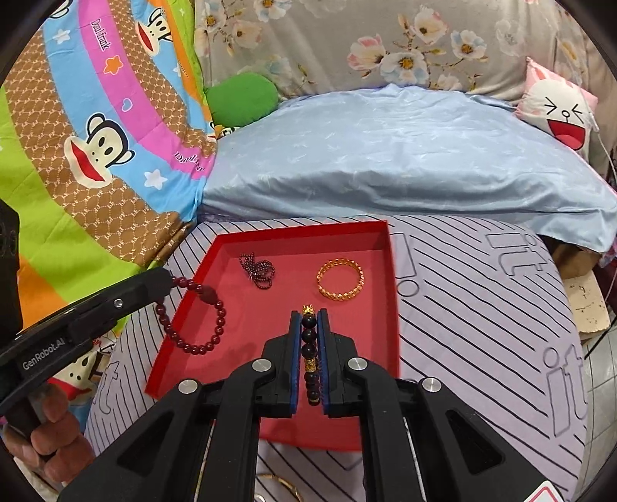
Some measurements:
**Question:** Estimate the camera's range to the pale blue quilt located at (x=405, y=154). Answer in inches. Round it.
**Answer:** 16in

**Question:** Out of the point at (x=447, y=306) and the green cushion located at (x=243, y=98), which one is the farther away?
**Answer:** the green cushion located at (x=243, y=98)

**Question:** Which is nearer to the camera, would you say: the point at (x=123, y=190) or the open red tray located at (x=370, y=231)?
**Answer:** the open red tray located at (x=370, y=231)

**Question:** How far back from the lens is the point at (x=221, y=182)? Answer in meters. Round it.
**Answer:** 0.50m

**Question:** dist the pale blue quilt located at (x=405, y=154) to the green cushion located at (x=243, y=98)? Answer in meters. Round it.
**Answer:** 0.81m

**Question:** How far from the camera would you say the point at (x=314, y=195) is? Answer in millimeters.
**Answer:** 453mm

